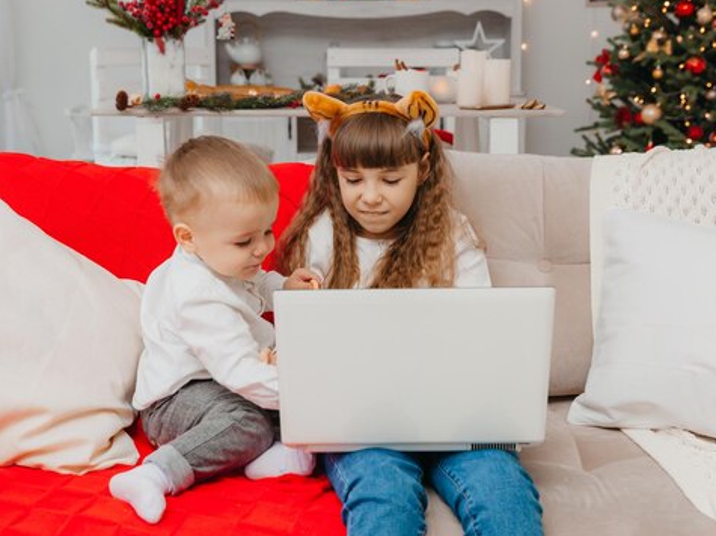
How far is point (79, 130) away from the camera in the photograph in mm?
4421

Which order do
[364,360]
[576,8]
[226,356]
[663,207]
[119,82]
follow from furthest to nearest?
[576,8], [119,82], [663,207], [226,356], [364,360]

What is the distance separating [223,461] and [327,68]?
11.5 feet

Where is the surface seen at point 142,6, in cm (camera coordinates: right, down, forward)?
(-60, -72, 278)

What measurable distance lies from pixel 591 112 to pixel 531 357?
4.16 metres

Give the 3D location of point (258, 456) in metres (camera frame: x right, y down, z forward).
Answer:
(-0.15, 0.29, 1.56)

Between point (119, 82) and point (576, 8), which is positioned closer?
point (119, 82)

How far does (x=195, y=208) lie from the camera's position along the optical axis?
1.57 m

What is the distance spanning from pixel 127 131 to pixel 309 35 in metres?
1.22

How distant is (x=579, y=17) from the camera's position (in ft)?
16.9

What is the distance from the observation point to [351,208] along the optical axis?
176 centimetres

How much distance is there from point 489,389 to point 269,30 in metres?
4.13

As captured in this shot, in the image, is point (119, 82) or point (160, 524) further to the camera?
point (119, 82)

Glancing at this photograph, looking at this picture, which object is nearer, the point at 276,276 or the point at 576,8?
the point at 276,276

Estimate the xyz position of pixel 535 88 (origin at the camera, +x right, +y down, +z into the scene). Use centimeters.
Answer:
(92, -93, 521)

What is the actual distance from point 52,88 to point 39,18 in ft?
1.13

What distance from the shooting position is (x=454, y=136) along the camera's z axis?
3219mm

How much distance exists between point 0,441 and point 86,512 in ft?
0.80

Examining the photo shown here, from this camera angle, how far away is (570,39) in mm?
5162

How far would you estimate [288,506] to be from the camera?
1.43 metres

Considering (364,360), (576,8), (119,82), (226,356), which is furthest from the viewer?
(576,8)

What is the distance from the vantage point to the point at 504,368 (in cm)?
129

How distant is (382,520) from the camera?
1.33 meters
